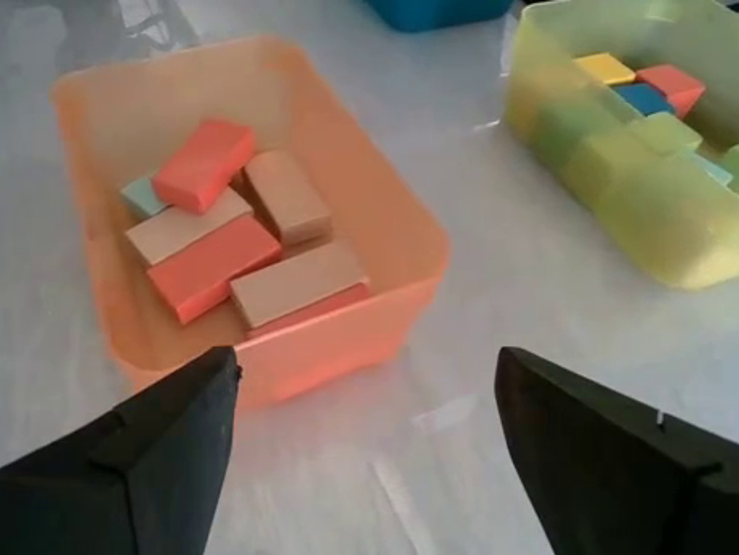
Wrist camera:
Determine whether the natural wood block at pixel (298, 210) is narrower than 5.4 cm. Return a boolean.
True
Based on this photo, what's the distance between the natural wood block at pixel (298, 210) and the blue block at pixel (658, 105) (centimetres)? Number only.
23.3
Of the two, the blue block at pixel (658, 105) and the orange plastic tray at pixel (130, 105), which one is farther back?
blue block
